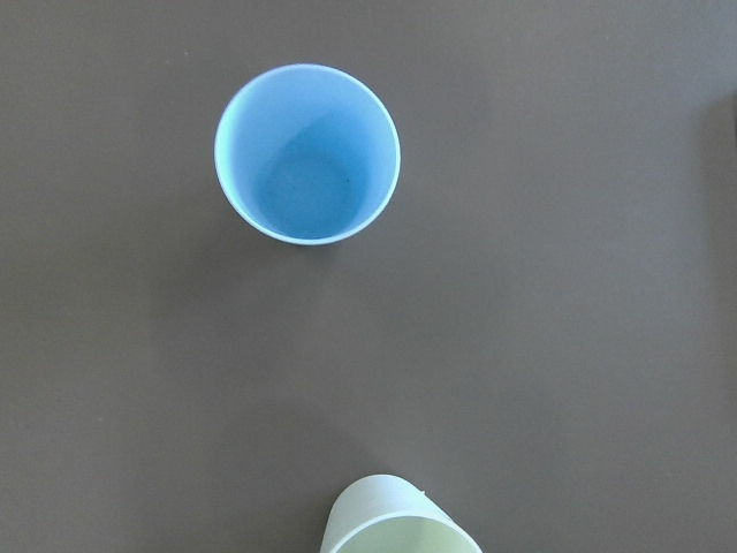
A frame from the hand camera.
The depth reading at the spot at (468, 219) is 31 cm.
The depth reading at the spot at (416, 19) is 32 cm.
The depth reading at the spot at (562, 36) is 33 cm.
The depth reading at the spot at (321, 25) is 31 cm.
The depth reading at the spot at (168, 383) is 29 cm.
